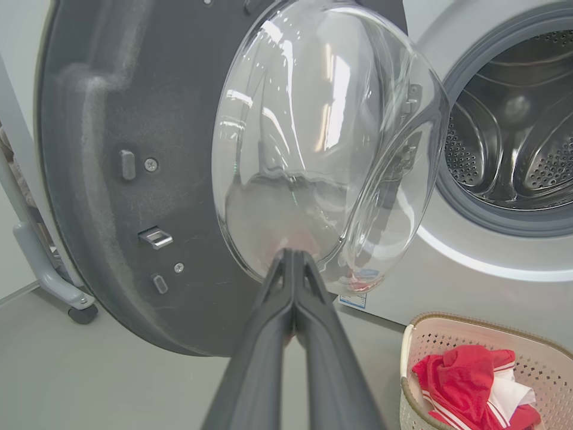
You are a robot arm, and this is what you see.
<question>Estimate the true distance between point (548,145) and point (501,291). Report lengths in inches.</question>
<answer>14.6</answer>
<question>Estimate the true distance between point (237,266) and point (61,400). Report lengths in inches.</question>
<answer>22.9</answer>
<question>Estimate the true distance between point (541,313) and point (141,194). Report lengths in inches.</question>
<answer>24.7</answer>
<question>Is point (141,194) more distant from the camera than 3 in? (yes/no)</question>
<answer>Yes</answer>
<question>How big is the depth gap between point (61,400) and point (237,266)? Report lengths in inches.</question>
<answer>12.9</answer>
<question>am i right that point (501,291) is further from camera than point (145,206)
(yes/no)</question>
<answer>Yes</answer>
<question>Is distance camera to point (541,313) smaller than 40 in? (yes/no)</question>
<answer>Yes</answer>
